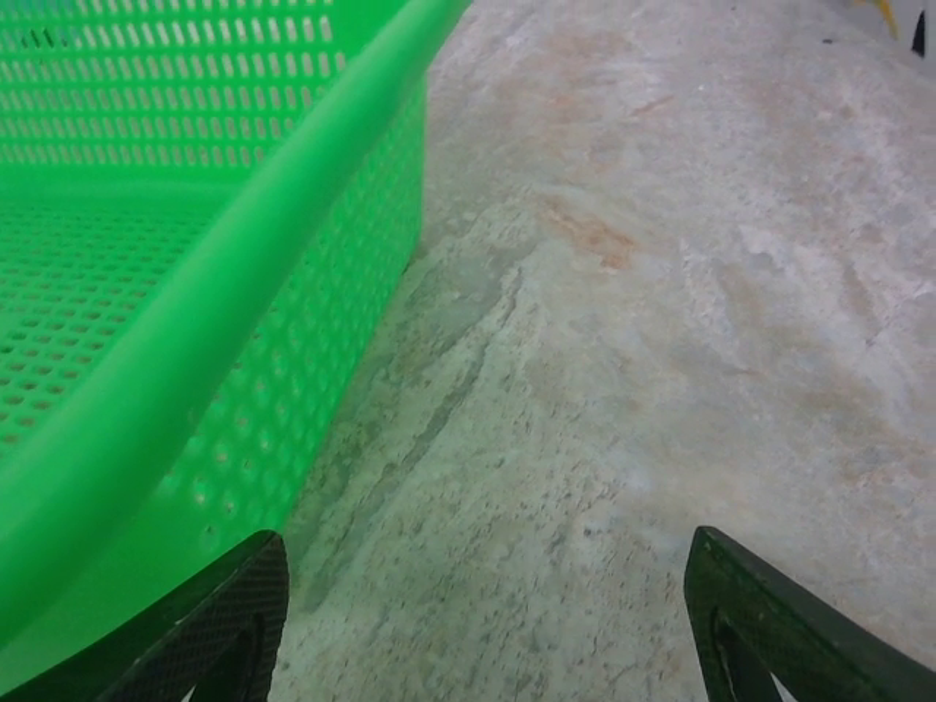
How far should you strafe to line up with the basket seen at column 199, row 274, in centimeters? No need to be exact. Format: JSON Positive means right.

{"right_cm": -4}

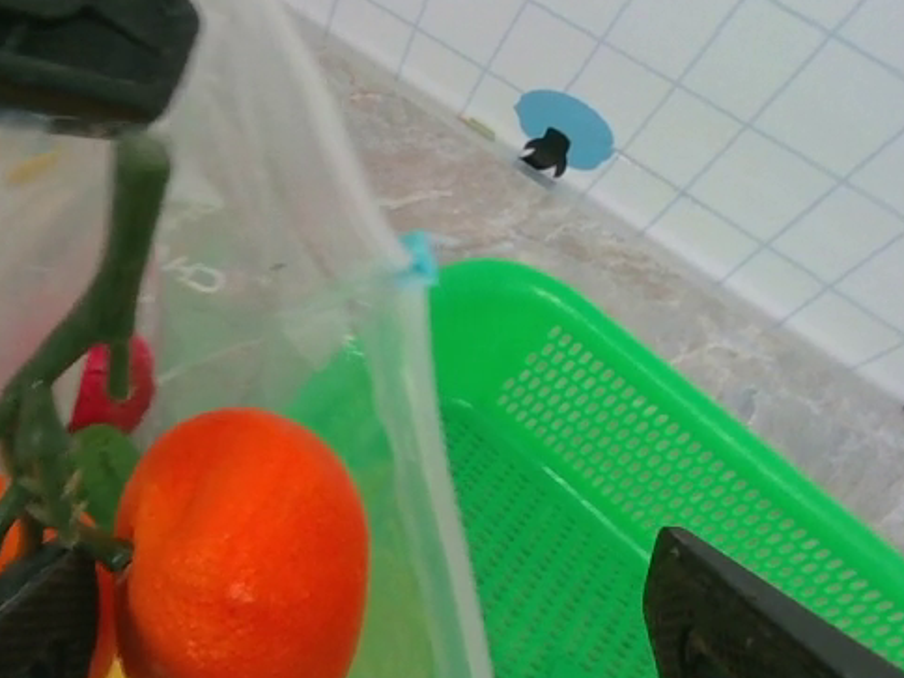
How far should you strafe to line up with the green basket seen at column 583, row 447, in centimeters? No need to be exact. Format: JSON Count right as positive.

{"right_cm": 13}

